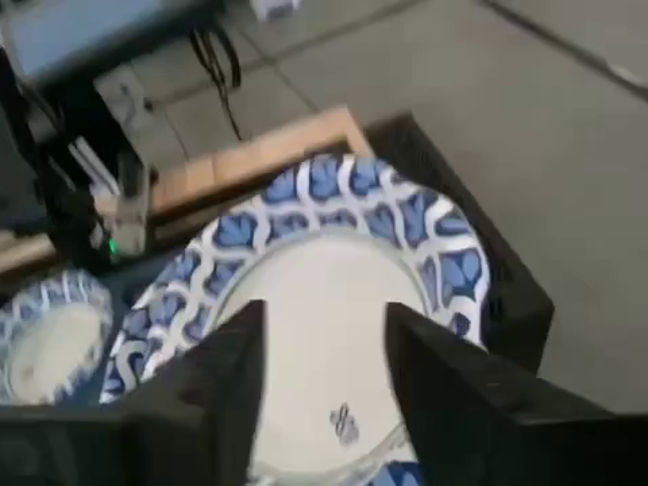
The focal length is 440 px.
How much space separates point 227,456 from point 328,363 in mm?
199

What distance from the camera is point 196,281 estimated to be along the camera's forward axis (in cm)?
27.3

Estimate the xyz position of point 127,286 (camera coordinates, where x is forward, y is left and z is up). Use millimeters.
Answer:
(553, 259, -58)

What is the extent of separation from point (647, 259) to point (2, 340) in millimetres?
1471

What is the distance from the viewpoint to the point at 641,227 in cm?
131.9

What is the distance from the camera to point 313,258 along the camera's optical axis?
28.6 centimetres

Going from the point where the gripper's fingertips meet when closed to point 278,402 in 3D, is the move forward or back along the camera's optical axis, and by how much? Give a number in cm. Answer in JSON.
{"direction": "forward", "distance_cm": 14.3}

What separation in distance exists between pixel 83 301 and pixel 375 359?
0.426 meters

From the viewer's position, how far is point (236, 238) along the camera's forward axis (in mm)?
283

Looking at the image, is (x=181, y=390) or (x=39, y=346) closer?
(x=181, y=390)

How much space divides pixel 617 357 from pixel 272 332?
1119mm

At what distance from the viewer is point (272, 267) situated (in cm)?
28.9

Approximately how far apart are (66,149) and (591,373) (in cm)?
119.3

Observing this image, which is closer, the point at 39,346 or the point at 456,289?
the point at 456,289

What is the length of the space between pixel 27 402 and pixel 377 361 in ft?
1.406

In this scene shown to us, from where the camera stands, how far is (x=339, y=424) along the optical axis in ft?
0.769

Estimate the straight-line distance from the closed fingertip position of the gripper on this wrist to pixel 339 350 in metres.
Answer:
0.160

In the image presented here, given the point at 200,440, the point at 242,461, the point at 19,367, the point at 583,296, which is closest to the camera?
the point at 200,440

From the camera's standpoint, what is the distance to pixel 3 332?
0.496 metres

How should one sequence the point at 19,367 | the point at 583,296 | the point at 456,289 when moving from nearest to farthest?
the point at 456,289, the point at 19,367, the point at 583,296

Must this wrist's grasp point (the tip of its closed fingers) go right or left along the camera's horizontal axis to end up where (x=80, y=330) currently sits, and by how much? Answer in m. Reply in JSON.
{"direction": "left", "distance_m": 0.299}

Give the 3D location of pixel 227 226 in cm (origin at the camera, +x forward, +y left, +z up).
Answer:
(28.2, 6.4, 1.1)

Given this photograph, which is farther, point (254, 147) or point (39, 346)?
point (254, 147)

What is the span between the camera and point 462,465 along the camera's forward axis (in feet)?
0.229

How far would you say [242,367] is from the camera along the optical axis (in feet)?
0.243

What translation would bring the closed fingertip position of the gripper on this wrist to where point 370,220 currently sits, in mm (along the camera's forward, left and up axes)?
(159, -27, 32)

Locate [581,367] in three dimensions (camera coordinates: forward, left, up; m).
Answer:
(1.099, -0.614, -0.300)
